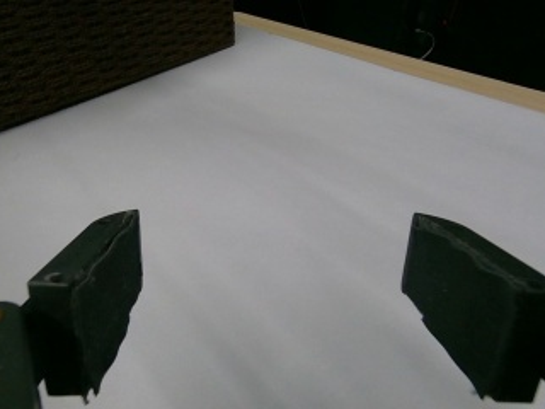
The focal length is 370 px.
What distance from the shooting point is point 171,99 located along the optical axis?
39.2cm

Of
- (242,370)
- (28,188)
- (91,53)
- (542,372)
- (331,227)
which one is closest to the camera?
(542,372)

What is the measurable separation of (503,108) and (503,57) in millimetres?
1267

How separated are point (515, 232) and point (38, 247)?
0.317 metres

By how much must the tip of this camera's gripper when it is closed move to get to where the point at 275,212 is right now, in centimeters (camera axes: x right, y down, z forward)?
(0.4, -0.1, 15.4)

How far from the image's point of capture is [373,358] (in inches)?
7.46

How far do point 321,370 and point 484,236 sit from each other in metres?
0.144

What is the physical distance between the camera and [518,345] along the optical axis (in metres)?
0.072

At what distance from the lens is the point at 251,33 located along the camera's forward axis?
535 millimetres

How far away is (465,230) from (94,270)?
8.3 centimetres

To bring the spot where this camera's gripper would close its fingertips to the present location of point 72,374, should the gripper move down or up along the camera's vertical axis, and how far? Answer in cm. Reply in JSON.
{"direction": "down", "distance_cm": 2.5}

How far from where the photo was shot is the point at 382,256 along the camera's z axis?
238 mm

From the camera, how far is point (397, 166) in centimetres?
30.6

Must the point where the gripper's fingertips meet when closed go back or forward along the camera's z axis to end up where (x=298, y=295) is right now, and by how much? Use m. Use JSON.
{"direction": "forward", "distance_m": 0.103}

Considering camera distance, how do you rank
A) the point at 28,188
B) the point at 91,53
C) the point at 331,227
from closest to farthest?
the point at 331,227 → the point at 28,188 → the point at 91,53

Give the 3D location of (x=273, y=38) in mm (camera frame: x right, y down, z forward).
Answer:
(0, -232, 518)

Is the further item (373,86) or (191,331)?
(373,86)

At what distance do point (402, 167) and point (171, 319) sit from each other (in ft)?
0.693

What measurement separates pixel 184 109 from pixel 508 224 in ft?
0.963

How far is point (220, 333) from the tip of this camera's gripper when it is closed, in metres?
0.109

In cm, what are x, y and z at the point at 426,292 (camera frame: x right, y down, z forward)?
(3.8, 2.2, 9.6)

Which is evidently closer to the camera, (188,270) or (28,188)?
(188,270)

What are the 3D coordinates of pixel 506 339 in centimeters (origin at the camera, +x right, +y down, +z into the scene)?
(4.3, 2.5, 7.3)

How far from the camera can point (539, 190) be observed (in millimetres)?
284

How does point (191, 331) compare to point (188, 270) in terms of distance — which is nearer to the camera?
point (191, 331)

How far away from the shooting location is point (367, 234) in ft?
0.824

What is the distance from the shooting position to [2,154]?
12.59 inches
